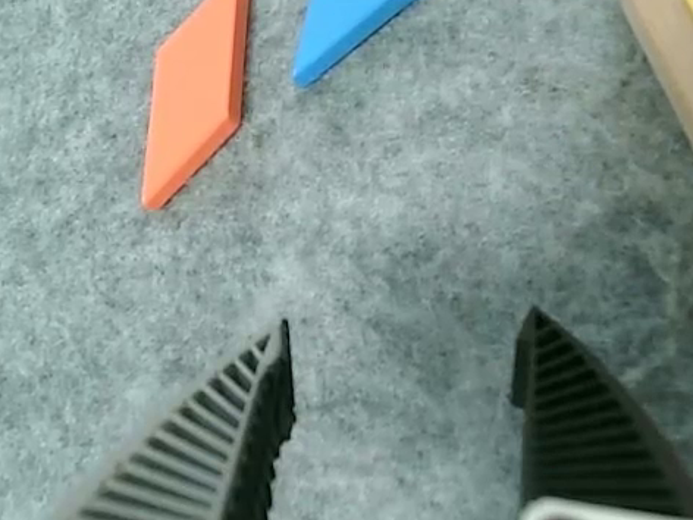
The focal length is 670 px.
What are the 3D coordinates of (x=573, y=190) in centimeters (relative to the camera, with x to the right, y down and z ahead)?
(5.6, -1.7, 16.4)

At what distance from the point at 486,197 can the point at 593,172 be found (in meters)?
0.026

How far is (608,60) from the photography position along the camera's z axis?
165 mm

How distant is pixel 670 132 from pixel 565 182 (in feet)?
0.085

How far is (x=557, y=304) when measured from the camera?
0.161 metres

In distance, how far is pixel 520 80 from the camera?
0.559ft

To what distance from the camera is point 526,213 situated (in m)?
0.167

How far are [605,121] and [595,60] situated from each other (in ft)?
0.053

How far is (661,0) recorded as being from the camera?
0.154m

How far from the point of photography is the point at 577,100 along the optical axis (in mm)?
166

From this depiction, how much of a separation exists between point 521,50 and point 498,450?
10.1 centimetres

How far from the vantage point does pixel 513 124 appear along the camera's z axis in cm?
17.2

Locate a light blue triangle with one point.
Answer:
[360, 13]

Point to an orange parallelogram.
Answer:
[194,90]

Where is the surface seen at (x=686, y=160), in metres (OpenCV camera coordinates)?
(0.079, -0.023, 0.156)

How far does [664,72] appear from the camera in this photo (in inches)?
6.05
